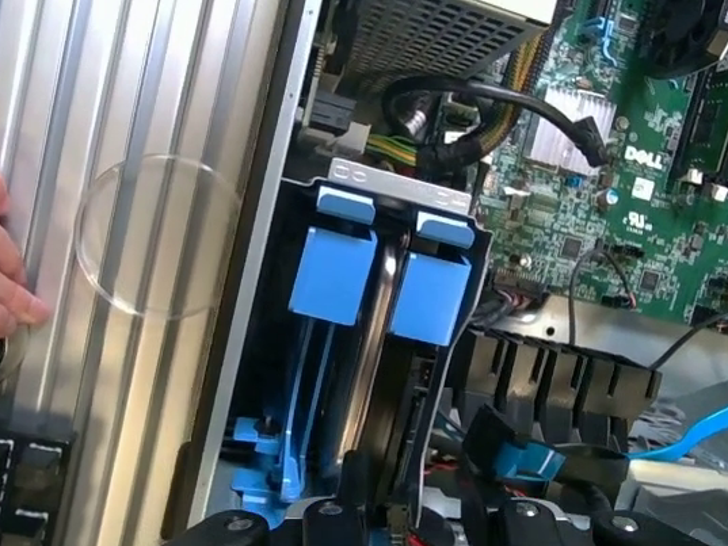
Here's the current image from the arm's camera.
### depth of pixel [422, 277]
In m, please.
0.164 m.

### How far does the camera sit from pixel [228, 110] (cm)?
30.3 cm.

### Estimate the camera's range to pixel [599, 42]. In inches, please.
11.4 in.

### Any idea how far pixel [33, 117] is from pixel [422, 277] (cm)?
24.8 cm.

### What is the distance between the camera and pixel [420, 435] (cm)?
18.0 cm.

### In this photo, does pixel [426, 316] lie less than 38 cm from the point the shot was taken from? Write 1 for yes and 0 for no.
1

